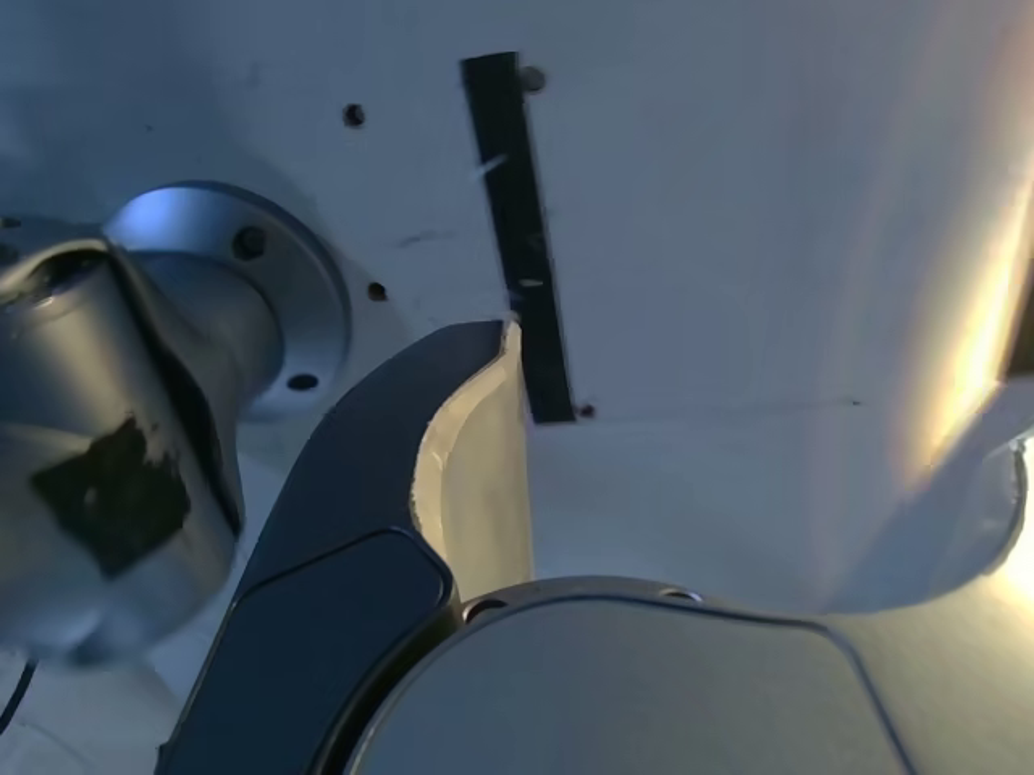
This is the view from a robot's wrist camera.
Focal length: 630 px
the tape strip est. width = 0.02 m
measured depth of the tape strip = 0.24 m
